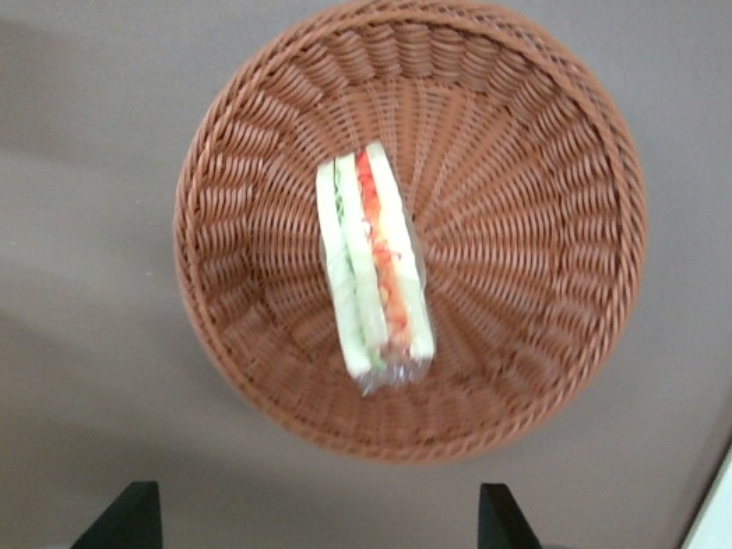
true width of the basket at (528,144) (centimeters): 29
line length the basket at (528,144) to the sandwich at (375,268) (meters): 0.15
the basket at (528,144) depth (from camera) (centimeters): 36
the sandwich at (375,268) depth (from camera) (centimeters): 30
